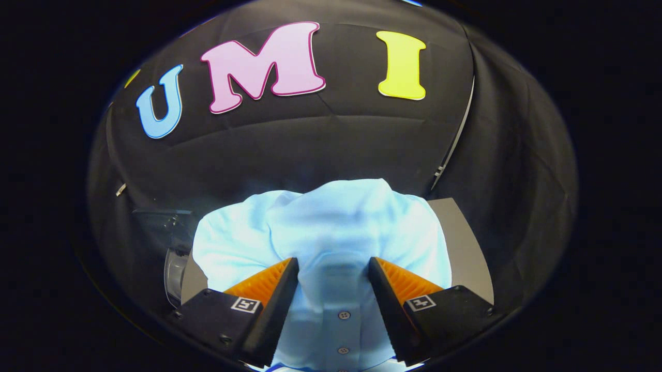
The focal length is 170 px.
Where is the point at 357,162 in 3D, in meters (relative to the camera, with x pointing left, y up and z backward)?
(-0.073, 0.116, -0.545)

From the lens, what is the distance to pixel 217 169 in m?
0.498

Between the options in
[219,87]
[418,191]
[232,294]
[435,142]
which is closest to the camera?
[232,294]

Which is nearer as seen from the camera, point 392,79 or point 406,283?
point 406,283

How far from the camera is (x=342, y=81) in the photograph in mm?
345

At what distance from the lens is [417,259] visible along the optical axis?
0.130m

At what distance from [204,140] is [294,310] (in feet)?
1.921

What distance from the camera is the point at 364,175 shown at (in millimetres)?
589

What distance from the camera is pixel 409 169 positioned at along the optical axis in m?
0.589

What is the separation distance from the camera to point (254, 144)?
455mm

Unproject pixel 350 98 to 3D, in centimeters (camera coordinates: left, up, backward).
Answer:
(-4.1, 29.0, -38.4)

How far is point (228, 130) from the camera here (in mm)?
403

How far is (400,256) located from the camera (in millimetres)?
136

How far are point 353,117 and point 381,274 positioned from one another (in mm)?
446

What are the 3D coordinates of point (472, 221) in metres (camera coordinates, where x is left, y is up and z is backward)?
(-0.565, -0.136, -0.520)

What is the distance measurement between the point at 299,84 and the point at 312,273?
457 millimetres

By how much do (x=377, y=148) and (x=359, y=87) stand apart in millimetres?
227

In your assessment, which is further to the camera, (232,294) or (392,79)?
(392,79)

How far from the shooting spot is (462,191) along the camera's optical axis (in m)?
0.559

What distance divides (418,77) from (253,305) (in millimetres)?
597

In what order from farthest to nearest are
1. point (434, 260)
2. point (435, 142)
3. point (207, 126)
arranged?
point (435, 142), point (207, 126), point (434, 260)

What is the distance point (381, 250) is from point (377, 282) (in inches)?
1.54

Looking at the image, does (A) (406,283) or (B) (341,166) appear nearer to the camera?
(A) (406,283)
